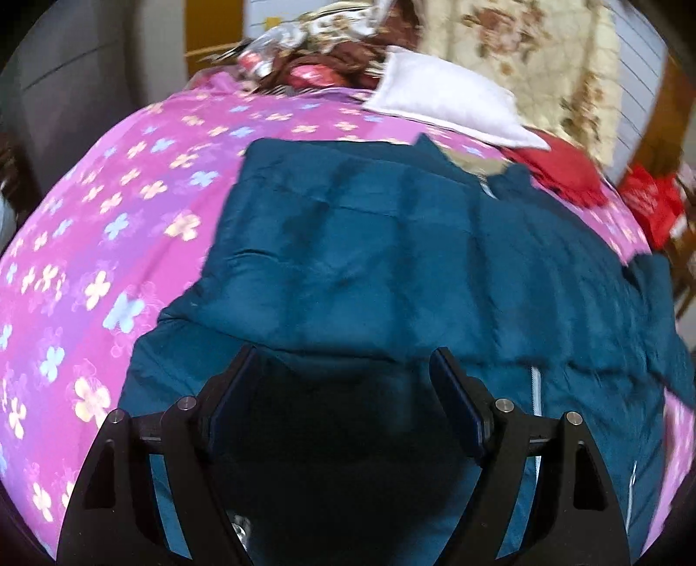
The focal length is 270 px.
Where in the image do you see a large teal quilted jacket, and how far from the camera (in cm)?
(369, 243), 18.7 cm

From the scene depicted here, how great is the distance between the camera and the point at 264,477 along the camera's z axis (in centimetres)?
10.6

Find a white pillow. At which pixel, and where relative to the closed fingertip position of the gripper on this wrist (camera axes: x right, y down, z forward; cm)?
(439, 96), offset (21.9, -47.4, 34.9)

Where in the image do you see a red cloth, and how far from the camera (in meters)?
(560, 170), 0.413 meters

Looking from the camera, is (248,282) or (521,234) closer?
(248,282)

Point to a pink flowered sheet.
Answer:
[100, 243]

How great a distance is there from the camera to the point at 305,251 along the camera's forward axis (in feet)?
0.58

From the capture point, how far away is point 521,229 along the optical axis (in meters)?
0.20

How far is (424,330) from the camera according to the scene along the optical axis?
0.15 meters

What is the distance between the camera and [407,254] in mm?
183

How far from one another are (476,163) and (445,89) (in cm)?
31.5

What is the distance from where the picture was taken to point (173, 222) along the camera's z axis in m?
0.23

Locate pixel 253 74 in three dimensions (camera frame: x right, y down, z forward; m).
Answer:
(-0.276, -0.643, 0.593)

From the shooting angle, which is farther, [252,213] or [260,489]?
[252,213]

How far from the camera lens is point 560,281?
0.582ft

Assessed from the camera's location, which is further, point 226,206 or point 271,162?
point 271,162

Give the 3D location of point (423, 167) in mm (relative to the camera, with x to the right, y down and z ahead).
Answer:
(92, -140, 285)

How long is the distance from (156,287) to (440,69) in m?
0.79

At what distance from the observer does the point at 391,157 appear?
0.28m

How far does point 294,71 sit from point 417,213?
26.22 inches

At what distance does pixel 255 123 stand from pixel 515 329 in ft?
1.59
